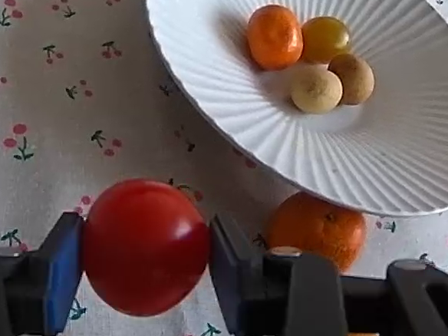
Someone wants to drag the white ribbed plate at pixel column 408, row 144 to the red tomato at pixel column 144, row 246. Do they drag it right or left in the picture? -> Left.
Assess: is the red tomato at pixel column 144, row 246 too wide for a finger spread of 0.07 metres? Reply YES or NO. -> NO.
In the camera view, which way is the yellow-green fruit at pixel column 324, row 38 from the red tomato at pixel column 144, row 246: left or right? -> Right.
